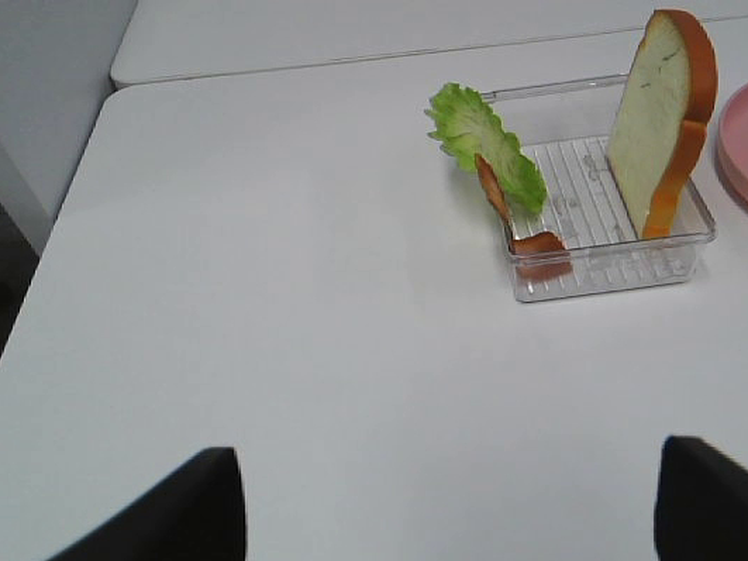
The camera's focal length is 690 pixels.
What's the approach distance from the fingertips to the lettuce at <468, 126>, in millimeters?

Around 421 mm

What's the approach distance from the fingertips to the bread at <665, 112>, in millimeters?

Around 363 mm

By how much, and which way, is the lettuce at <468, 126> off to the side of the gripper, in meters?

0.023 m to the right

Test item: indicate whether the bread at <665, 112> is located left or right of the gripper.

Right

